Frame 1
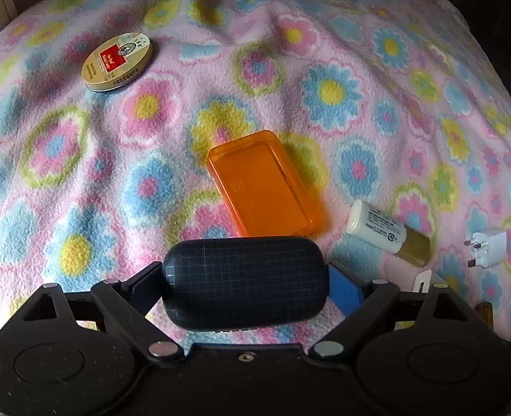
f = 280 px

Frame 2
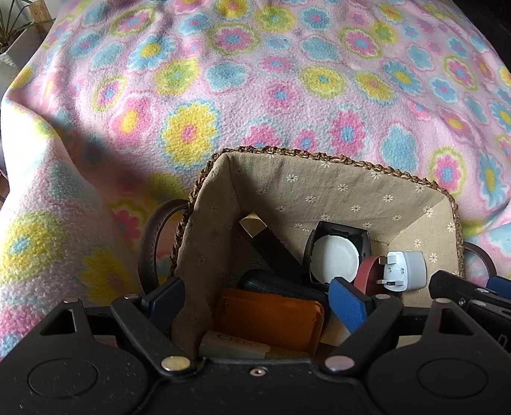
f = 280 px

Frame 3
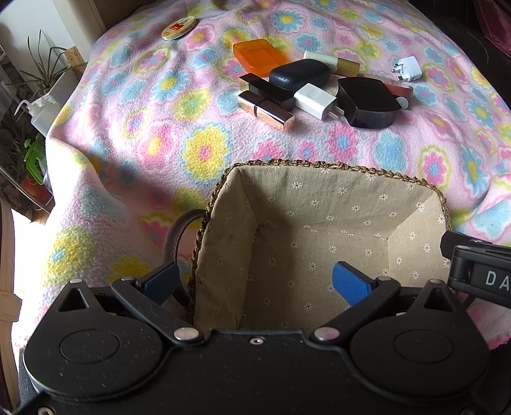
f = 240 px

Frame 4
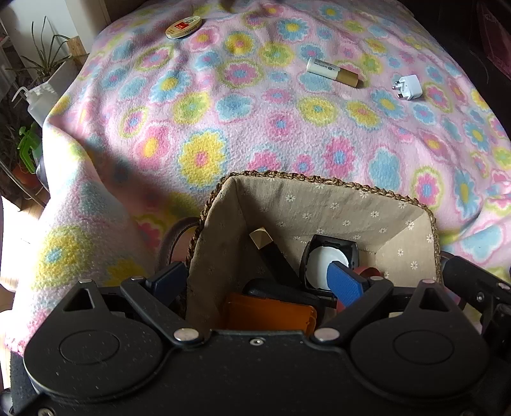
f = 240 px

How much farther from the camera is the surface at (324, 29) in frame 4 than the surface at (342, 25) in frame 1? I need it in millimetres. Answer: 61 mm
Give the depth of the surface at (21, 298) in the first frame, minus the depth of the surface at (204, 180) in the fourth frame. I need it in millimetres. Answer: -105 mm
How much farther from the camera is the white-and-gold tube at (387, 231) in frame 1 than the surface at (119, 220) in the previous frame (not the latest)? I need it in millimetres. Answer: 31 mm
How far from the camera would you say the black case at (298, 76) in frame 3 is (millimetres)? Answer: 244 mm
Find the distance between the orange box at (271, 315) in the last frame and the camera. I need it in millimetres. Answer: 206 mm
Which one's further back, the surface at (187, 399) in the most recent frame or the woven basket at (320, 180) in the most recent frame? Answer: The woven basket at (320, 180) in the most recent frame
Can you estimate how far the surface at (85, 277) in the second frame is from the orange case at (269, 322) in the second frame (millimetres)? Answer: 145 mm
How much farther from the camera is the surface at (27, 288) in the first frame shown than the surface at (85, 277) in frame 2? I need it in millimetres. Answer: 24 mm
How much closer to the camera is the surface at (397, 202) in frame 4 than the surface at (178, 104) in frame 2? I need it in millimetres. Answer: 40 mm
